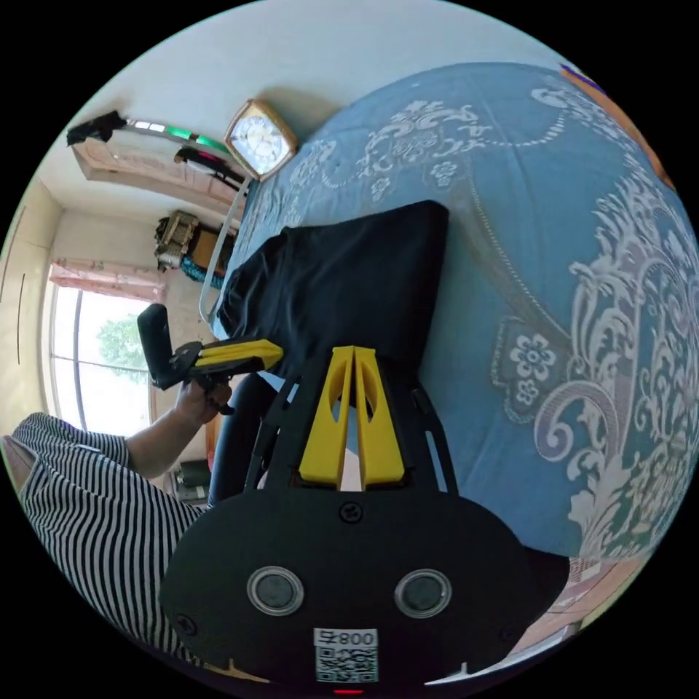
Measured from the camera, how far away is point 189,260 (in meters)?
2.055

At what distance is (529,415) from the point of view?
161 millimetres

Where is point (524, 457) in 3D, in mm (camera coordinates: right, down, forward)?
(180, 106, 154)

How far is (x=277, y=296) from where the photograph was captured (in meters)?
0.512

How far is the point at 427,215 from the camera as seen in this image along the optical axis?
24.2 centimetres

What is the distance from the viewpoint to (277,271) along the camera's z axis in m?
0.539

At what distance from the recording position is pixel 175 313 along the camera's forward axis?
269.4 cm

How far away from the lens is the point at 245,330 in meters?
0.630

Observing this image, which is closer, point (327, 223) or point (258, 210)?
point (327, 223)

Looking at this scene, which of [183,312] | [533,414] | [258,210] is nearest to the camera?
[533,414]

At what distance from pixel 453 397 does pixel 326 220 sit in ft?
1.587

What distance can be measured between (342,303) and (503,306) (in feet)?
0.810

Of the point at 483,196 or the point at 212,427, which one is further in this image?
the point at 212,427

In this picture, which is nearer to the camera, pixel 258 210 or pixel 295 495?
pixel 295 495

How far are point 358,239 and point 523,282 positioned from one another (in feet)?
0.880

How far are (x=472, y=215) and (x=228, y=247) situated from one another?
314.1 cm

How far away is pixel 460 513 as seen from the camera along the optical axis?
1.68 inches

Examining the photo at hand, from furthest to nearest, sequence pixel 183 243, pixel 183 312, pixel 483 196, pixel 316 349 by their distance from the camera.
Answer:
pixel 183 312
pixel 183 243
pixel 316 349
pixel 483 196

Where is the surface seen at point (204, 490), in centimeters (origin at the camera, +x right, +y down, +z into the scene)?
(-306.5, 276.0, 300.6)

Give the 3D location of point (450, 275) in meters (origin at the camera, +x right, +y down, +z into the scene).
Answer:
(0.128, -0.106, 0.241)

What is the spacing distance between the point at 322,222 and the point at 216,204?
246.5 centimetres

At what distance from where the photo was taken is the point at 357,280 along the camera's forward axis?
0.329 m

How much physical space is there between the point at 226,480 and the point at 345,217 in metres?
0.680
